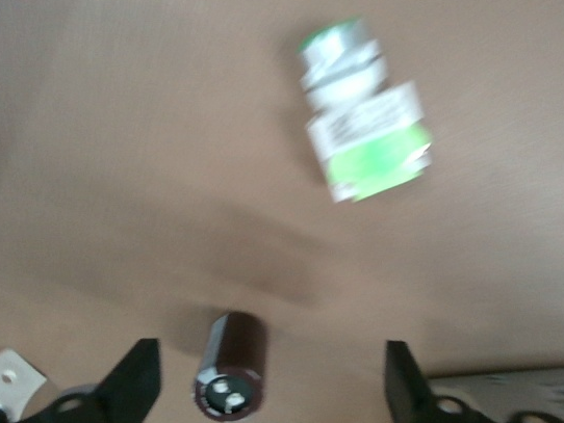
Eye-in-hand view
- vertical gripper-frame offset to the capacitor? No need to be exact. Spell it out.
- Down by eight millimetres.
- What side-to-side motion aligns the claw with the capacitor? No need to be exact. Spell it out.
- Left by eighteen millimetres.
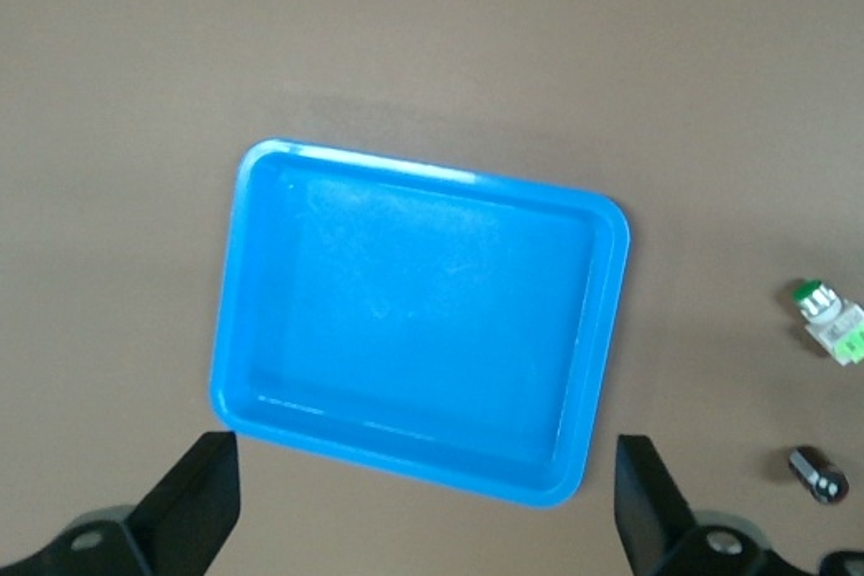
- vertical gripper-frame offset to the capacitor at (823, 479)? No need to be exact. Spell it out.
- Down by one hundred fifty-four millimetres.
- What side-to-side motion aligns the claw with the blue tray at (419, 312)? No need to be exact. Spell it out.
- Left by thirty-two millimetres.
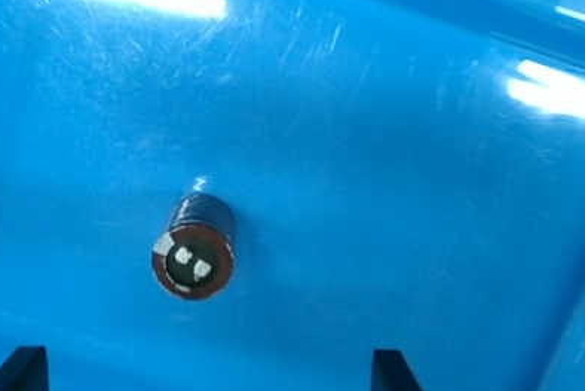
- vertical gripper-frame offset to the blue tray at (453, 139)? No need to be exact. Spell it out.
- Up by sixty-seven millimetres.
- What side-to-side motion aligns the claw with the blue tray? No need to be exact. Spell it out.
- Right by ninety-nine millimetres.
